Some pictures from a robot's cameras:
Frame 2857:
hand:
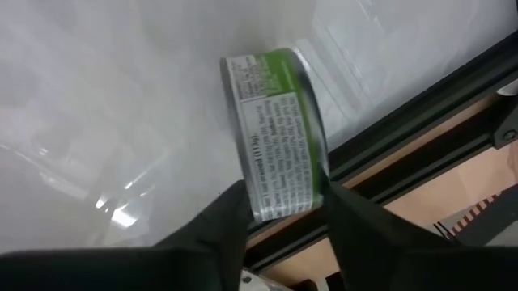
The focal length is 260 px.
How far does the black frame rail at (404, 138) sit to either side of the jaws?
Should be 10 cm to the right.
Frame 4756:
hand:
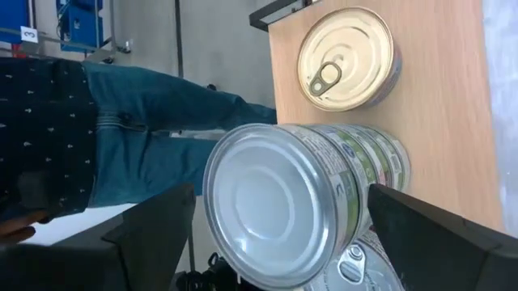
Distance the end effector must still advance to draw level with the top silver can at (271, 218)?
Approx. 1 cm.
